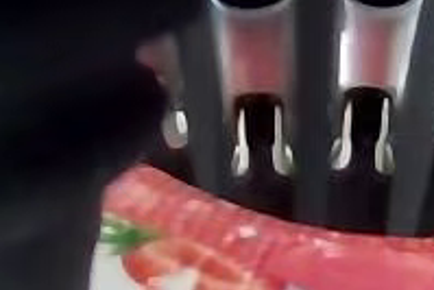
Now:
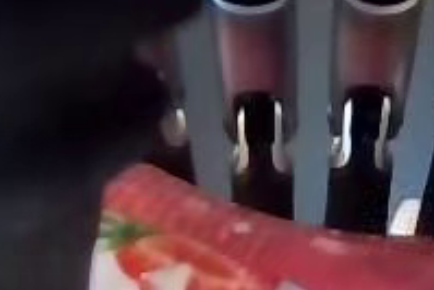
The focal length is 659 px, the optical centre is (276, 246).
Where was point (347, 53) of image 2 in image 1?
on the gripper
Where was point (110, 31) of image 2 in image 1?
on the gripper
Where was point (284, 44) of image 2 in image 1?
on the gripper
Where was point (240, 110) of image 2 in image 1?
on the gripper
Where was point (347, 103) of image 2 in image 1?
on the gripper
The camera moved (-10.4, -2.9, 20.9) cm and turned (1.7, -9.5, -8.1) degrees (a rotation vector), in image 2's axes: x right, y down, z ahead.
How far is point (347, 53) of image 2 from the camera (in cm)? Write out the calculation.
In image 1: it moves with the camera, so can't triangulate
Depth by eye ≈ 13.1 cm
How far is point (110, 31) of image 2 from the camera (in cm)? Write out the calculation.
In image 1: it moves with the camera, so can't triangulate
Depth by eye ≈ 5.1 cm
